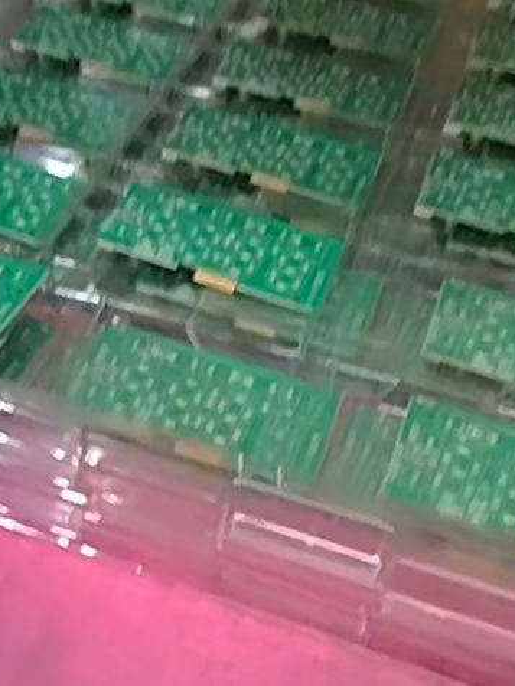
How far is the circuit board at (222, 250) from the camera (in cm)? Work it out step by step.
Edges: (111, 213), (329, 283)
Actual size: about 9.5 cm
Apparent size = sqrt((329 - 111)^2 + (283 - 213)^2) = 229 px
Focal length: about 920 px
Depth = focal length * actual size / apparent size = 920 * 9.5 / 229 = 38.2 cm
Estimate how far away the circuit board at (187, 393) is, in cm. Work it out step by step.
Edges: (76, 365), (326, 448)
Actual size: about 9.7 cm
Apparent size = sqrt((326 - 76)^2 + (448 - 365)^2) = 263 px
Depth = focal length * actual size / apparent size = 920 * 9.7 / 263 = 33.9 cm
